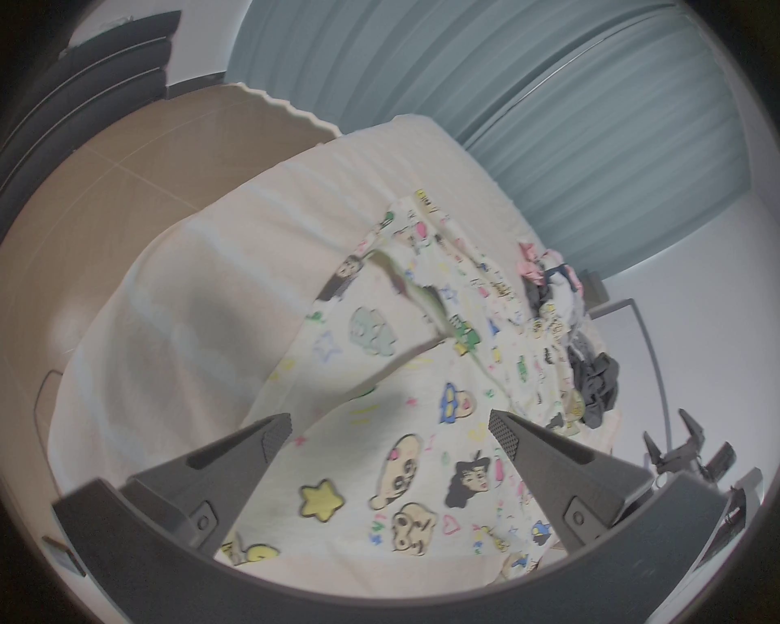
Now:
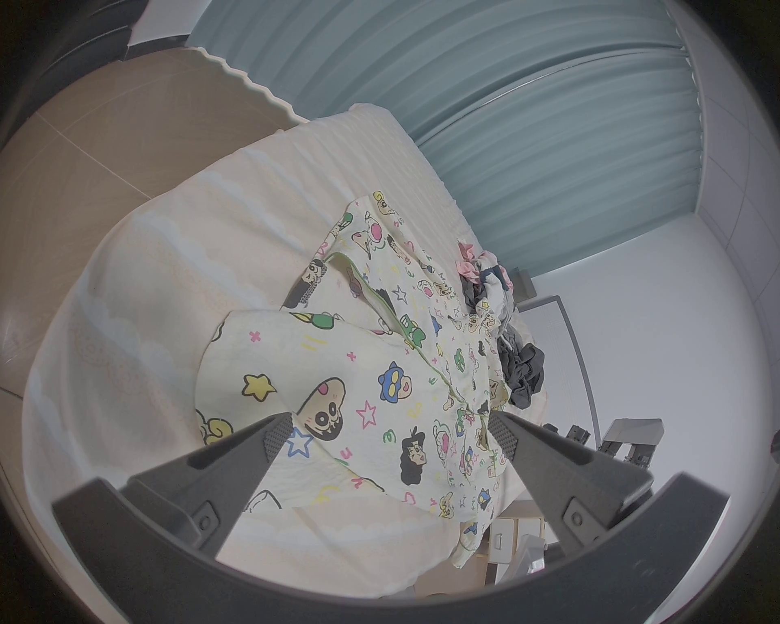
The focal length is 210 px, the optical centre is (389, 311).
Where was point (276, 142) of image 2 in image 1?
[314, 153]
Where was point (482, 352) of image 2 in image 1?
[548, 360]
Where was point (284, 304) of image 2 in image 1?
[318, 297]
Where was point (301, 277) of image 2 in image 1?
[336, 272]
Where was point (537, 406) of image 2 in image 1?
[610, 426]
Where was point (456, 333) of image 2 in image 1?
[517, 338]
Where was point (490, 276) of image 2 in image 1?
[555, 275]
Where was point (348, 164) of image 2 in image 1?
[390, 168]
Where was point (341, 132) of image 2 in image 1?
[380, 140]
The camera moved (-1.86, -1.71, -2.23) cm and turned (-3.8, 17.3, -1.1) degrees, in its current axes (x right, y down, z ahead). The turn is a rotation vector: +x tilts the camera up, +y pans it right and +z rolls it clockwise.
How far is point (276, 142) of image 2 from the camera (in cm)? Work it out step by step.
Match in image 1: (314, 153)
Lens distortion: too large to triangulate
Depth by eye ~ 21.9 cm
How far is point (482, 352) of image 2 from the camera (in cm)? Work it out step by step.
Match in image 1: (548, 360)
Lens distortion: too large to triangulate
Depth by eye ~ 49.7 cm
